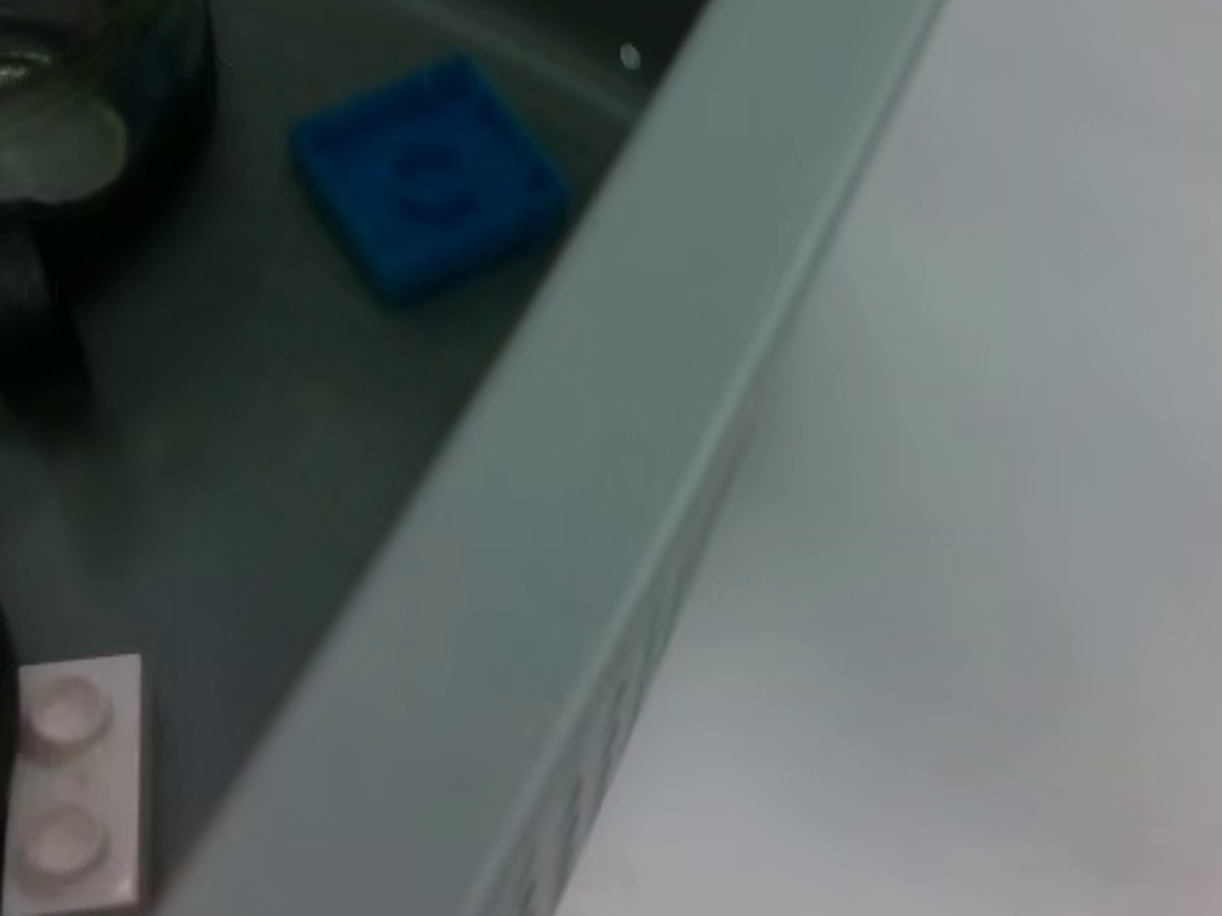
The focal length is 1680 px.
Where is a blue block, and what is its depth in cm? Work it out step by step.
Pixel: (428, 175)
Edges: (328, 225), (530, 136)
Span in pixels = sqrt((530 - 328)**2 + (225 - 136)**2) = 221 px
Real span ~ 3.4 cm
Distance from the camera = focal length * real span / span in pixels = 1680 * 3.4 / 221 = 25.8 cm
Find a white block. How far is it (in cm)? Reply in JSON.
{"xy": [75, 823], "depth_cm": 20.2}
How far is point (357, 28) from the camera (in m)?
0.281
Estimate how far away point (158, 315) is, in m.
0.252
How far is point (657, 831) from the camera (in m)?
0.218
